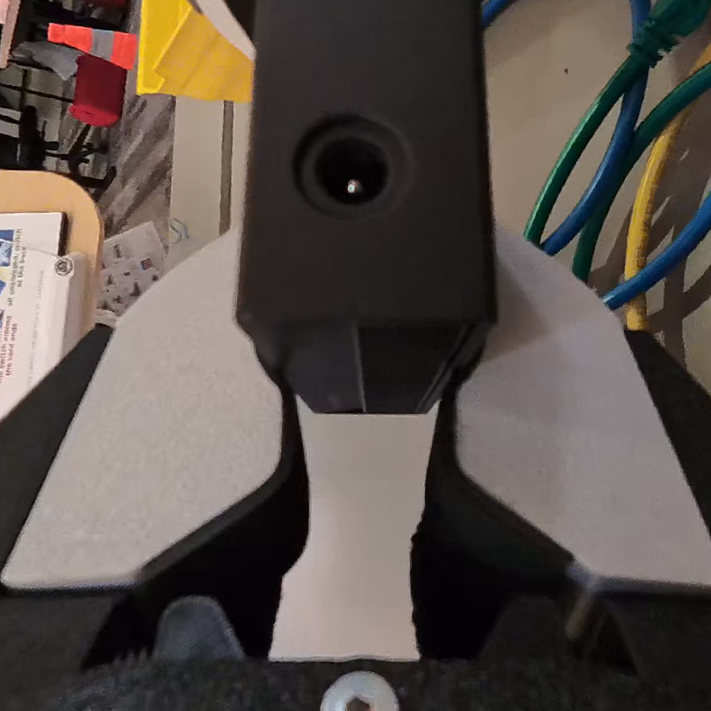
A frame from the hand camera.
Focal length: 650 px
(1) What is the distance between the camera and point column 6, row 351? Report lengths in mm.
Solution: 446
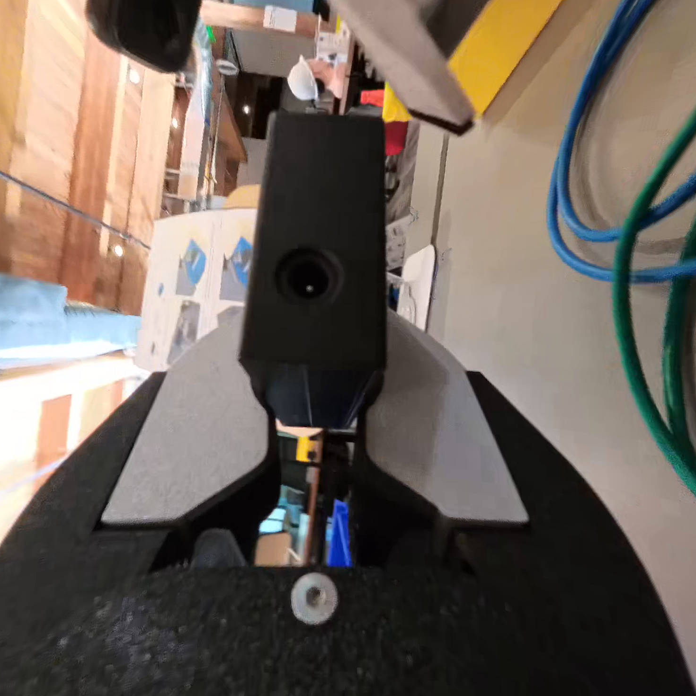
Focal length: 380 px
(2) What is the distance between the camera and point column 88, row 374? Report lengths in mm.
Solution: 3552
